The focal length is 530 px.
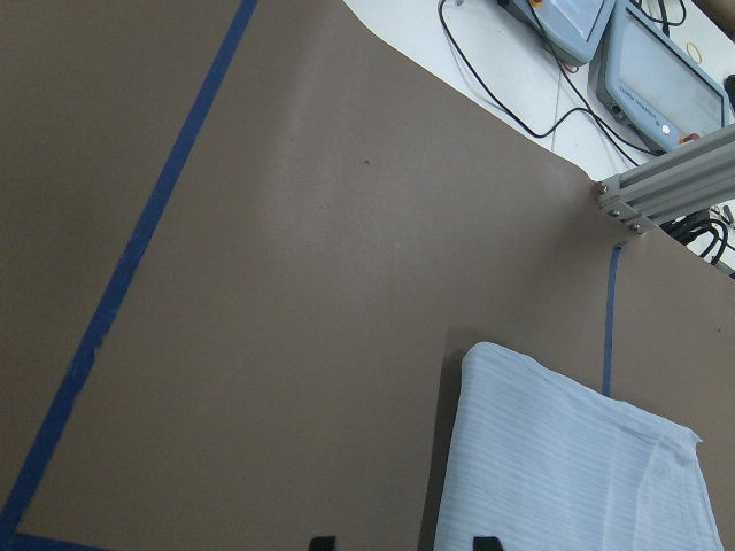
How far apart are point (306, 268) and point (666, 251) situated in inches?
16.88

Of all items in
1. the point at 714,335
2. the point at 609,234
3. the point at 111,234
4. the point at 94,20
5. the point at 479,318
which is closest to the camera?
the point at 111,234

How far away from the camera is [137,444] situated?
276 mm

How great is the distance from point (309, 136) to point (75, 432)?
236 millimetres

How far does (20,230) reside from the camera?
0.898ft

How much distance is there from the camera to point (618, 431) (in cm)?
44.7

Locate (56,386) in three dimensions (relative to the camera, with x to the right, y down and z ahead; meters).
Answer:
(-0.155, 0.054, 0.265)

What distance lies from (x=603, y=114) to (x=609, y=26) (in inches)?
5.83

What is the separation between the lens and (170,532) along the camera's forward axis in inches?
10.79

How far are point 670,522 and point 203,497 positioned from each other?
419 mm

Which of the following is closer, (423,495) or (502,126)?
(423,495)

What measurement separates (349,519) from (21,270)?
0.230 m

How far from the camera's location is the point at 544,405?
16.13 inches

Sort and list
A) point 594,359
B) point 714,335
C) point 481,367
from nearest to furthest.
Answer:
point 481,367 < point 594,359 < point 714,335

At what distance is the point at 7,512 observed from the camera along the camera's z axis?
0.796 ft

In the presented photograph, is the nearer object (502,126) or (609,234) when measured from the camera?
(502,126)

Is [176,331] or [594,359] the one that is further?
[594,359]

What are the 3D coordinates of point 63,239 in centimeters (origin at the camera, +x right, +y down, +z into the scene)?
(-16.1, -2.1, 28.3)

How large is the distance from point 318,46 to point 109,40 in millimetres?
148

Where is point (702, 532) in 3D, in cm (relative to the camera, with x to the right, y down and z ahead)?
(31.3, 23.7, 49.6)

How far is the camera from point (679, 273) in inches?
22.84

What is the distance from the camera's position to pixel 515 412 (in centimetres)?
39.3

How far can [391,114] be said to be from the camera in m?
0.424
